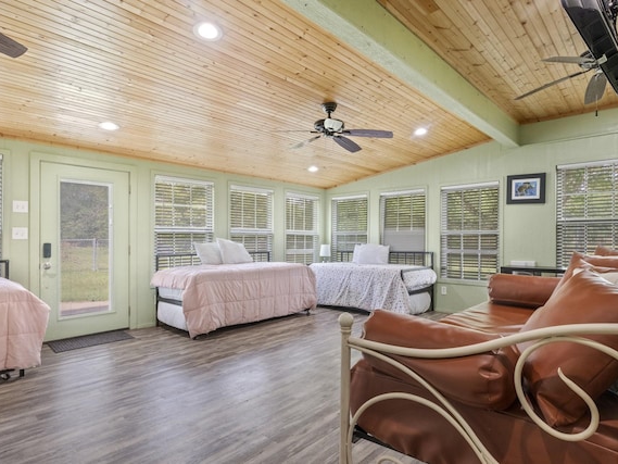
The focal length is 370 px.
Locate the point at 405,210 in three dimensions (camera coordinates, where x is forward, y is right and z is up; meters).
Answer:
(6.44, 1.71, 0.38)

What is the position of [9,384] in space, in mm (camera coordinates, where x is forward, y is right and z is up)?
(3082, -2416, -1229)

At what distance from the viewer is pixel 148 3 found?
7.68 feet

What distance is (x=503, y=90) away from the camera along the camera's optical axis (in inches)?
154

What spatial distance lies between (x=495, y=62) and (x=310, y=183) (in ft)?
14.0

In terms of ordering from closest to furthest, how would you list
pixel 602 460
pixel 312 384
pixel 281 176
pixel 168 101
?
pixel 602 460, pixel 312 384, pixel 168 101, pixel 281 176

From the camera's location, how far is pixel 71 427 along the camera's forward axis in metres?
2.37

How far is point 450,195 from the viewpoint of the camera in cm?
591

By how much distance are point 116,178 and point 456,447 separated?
4.86m

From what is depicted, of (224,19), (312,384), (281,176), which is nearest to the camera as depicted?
(224,19)

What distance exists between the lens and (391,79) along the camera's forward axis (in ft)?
11.3

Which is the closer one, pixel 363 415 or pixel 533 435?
pixel 533 435

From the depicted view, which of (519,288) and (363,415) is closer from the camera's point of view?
(363,415)

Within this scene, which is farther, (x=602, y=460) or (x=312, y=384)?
(x=312, y=384)

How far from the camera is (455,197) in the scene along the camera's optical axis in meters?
5.84

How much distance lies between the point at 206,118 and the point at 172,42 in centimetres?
133

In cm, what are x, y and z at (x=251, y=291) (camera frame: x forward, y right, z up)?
(487, -75, -78)

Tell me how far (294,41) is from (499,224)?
4.07 metres

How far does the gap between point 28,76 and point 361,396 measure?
342 centimetres

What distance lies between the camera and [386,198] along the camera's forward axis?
6721mm

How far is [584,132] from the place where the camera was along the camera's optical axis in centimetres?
459

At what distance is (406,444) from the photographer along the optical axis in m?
1.33

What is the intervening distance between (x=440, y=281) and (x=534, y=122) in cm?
269
